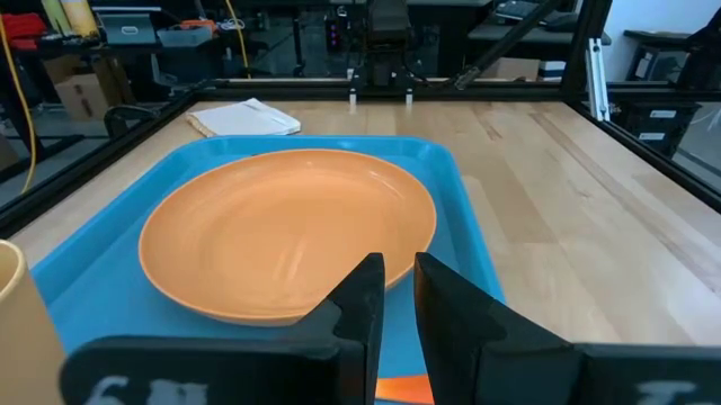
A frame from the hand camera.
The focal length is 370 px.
**Question:** Determine the vertical component, in the gripper camera image, of the yellow cup located at (30,349)'s offset from the gripper's pointing line. Report lengths in centimetres.
**Answer:** Down 5.7 centimeters

**Question:** Determine the vertical component, in the gripper camera image, of the tray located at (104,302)'s offset from the gripper's pointing line. Report lengths in centimetres.
**Answer:** Down 11.1 centimeters

**Question:** Relative to the hand, does the tray fall on the left or right?
**Answer:** Left

**Question:** Is the target, the yellow cup located at (30,349), left or right of where the fingers are?
**Answer:** Left

**Question:** how much further does the gripper need to advance to be level with the plate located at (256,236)
Report lengths in centimetres.
**Answer:** Around 21.9 centimeters

**Question:** Left or right: where is the plate relative to the jaws?
**Answer:** Left

